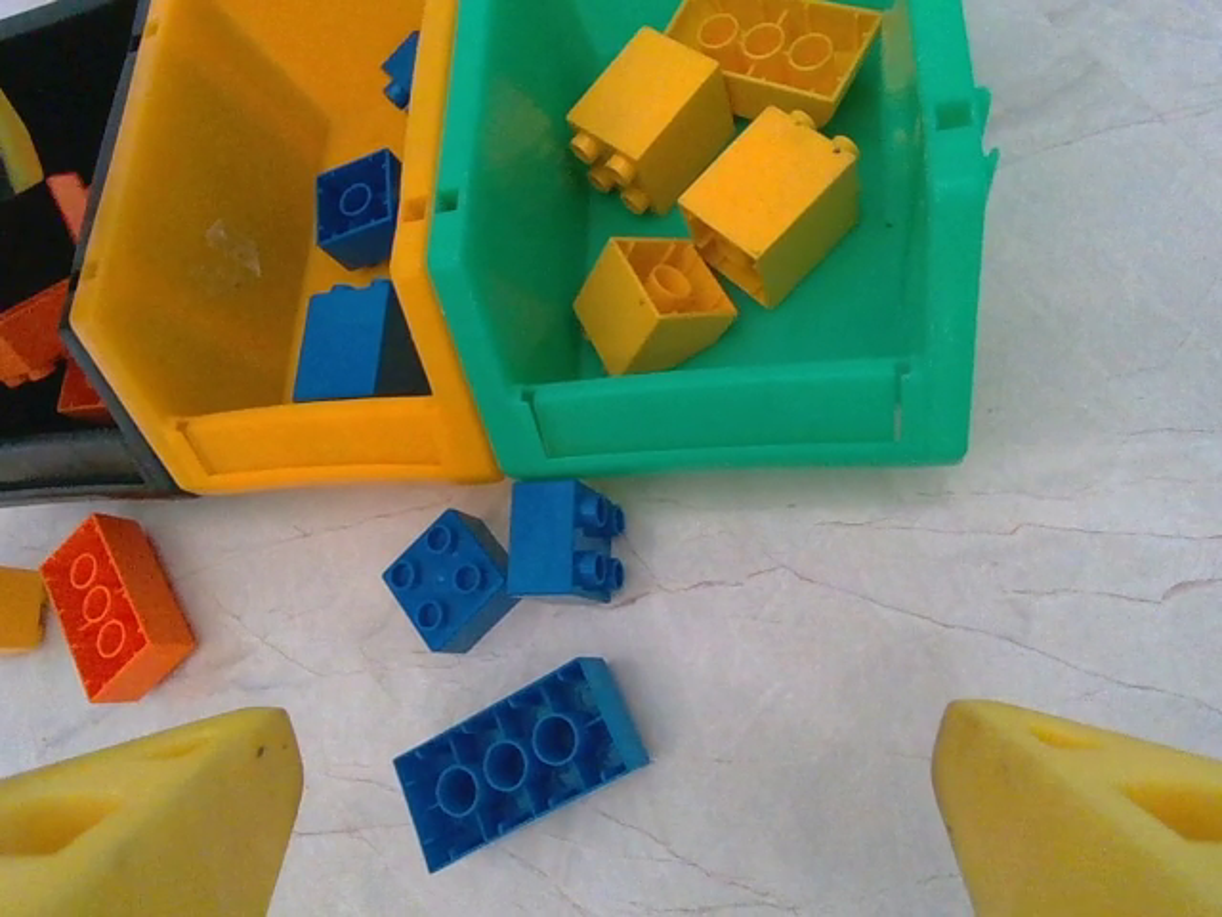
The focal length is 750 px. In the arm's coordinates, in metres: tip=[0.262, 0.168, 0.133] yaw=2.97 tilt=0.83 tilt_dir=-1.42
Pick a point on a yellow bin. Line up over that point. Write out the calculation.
Yellow bin: at (249, 249)
Going straight down, the gripper lands at: (761, 723)
Offset right in the image ≈ -0.167 m
Offset up in the image ≈ 0.163 m
Image right, in the arm's axes = (cos(yaw), sin(yaw)) = (cos(2.97), sin(2.97)) = (-0.985, 0.171)
Image up, in the arm's axes = (-sin(yaw), cos(yaw)) = (-0.171, -0.985)
Move = offset right * image right + offset up * image up = -0.167 * (-0.985, 0.171) + 0.163 * (-0.171, -0.985) = (0.137, -0.189) m
Target = tip + move = (0.262, 0.168) + (0.137, -0.189) = (0.399, -0.021) m
Length of the move = sqrt(0.137^2 + (-0.189)^2) = 0.233 m
Lined up before the move (within 0.02 m)? 0.233 >= 0.02, so no
